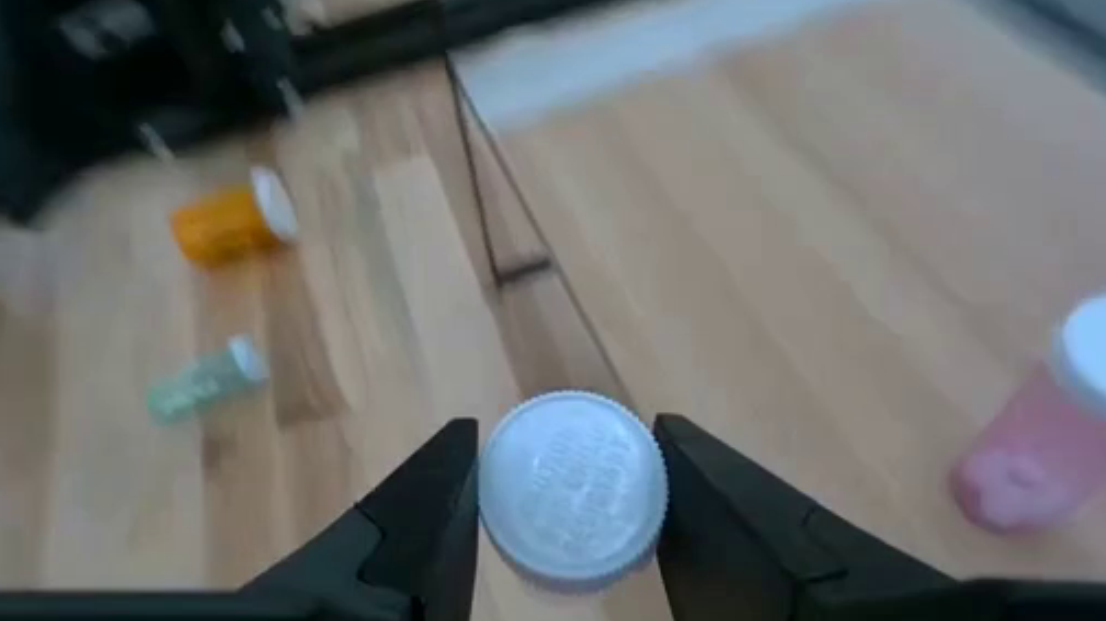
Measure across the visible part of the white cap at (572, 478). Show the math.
True size ~ 2.7 cm
Opposite edges: (572, 391), (572, 589)
Size in the image = 589 - 391 = 198 px
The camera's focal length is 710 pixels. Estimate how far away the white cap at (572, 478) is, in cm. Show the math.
Depth = focal length * true size / size in the image = 710 * 2.7 / 198 = 9.7 cm
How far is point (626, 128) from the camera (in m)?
0.264
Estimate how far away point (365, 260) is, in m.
0.450
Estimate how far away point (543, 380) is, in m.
0.379
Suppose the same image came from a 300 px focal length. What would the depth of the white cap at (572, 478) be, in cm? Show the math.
Depth = focal length * true size / size in the image = 300 * 2.7 / 198 = 4.1 cm
